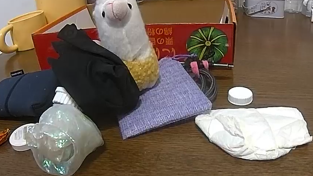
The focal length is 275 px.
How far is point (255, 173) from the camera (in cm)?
22.4
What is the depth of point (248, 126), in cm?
25.1
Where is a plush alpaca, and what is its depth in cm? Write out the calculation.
Pixel: (125, 37)
Edge pixels: (103, 47), (146, 31)
Size in pixels = sqrt((146 - 103)**2 + (47 - 31)**2) = 46 px
True size ~ 4.7 cm
Depth = focal length * true size / size in pixels = 275 * 4.7 / 46 = 28.1 cm
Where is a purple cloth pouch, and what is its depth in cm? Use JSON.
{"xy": [166, 100], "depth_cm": 29.6}
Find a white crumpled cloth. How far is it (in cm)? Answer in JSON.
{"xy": [254, 131], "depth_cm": 24.6}
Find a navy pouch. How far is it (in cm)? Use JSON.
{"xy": [18, 94], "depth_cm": 29.4}
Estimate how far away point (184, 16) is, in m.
0.57
